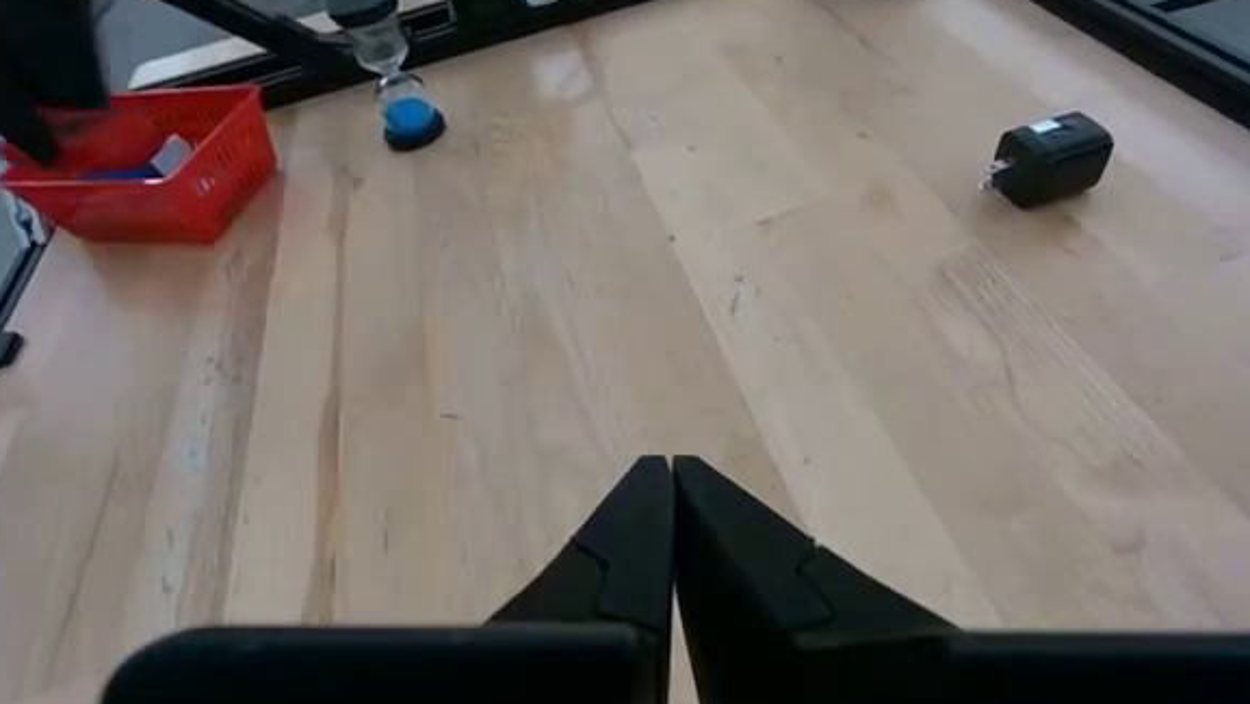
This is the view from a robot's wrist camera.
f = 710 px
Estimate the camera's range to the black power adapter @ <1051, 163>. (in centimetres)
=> That's 33.2cm.
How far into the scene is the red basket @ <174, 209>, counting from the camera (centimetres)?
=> 44.9cm, roughly.
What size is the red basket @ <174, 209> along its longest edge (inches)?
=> around 7.0in
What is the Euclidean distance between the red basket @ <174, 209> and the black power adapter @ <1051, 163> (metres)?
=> 0.502m or so.
